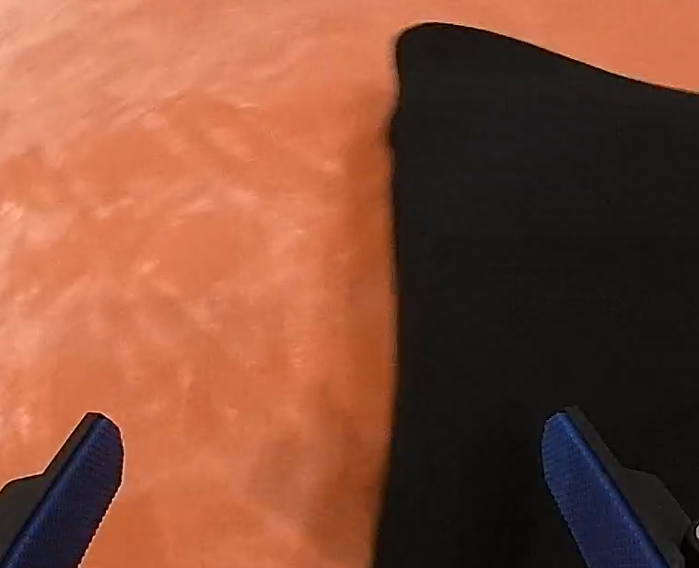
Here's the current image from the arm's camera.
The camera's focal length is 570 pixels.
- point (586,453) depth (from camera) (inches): 4
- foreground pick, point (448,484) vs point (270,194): point (448,484)
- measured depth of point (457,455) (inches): 7
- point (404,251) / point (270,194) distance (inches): 3
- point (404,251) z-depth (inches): 9
